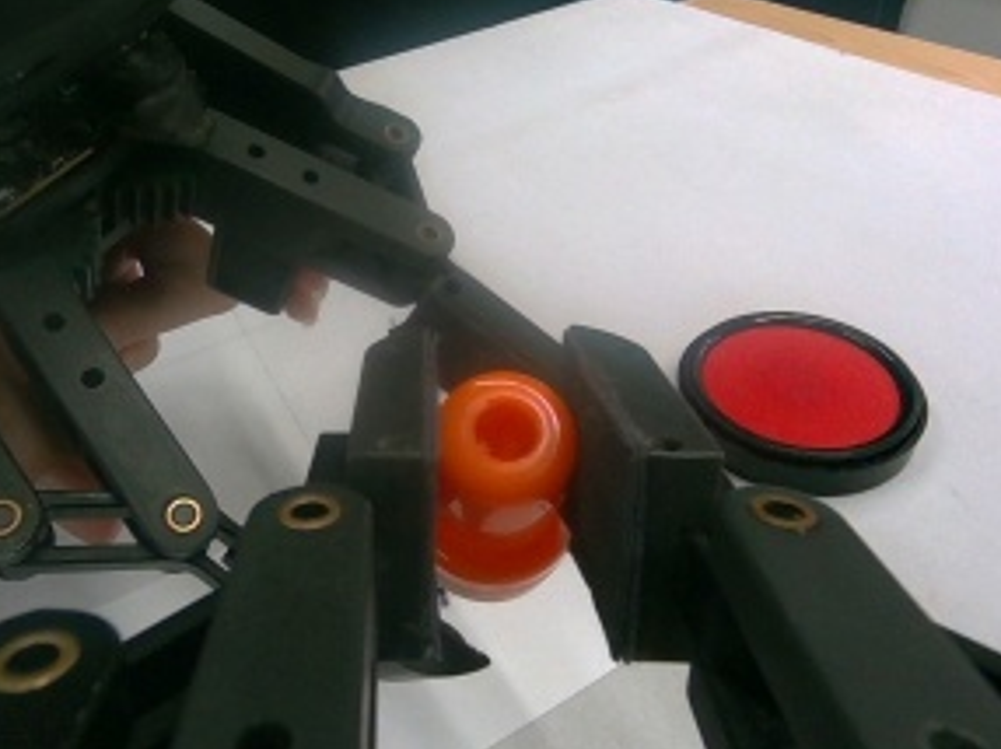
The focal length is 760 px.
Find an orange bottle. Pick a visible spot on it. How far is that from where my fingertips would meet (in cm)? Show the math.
Where the fingertips would meet: at (492, 407), depth ≈ 11.2 cm
Orange bottle: at (509, 428), depth ≈ 9.2 cm
Ahead = object depth − fingertip depth = 9.2 − 11.2 = -2.0 cm
Right of the fingertips ≈ 0.0 cm
Down from the fingertips ≈ 0.1 cm
Straight-line distance = √(ahead² + right² + down²) = √((-2.0)² + 0.0² + 0.1²) = 2.0 cm
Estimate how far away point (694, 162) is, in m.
0.37
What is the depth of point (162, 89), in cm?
11.4
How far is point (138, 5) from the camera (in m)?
0.09
